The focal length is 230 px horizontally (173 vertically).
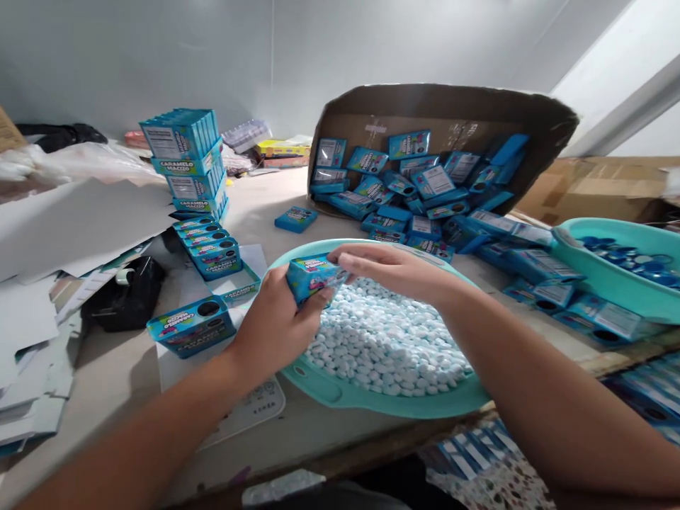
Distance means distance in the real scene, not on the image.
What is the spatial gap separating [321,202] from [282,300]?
53.4cm

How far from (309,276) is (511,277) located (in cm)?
53.6

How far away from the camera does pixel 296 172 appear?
3.049 ft

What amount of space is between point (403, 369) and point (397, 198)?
0.612m

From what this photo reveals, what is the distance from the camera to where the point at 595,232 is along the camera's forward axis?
684 mm

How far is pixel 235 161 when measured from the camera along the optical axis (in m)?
0.719

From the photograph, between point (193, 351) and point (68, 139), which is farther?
point (68, 139)

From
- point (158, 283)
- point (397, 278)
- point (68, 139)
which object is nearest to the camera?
point (397, 278)

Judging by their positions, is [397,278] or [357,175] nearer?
[397,278]

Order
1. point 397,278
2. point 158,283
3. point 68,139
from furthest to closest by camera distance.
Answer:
1. point 68,139
2. point 158,283
3. point 397,278

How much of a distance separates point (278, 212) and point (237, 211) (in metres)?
0.116

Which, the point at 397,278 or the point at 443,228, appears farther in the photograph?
the point at 443,228

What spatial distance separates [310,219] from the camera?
1.914ft

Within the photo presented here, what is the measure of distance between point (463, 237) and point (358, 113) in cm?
50.6

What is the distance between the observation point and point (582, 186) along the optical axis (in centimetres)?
125.5

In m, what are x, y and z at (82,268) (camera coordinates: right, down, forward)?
(-0.391, 0.027, 0.260)

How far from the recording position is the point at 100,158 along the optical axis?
395 mm

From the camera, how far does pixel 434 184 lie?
678 millimetres

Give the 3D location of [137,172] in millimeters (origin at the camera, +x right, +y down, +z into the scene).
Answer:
(-463, -254, 424)

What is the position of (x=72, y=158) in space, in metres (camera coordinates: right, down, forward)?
(-0.564, -0.277, 0.356)

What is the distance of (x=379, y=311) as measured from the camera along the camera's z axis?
36.2cm

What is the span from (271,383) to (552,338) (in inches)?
18.51

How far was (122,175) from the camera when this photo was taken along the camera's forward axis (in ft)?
1.304
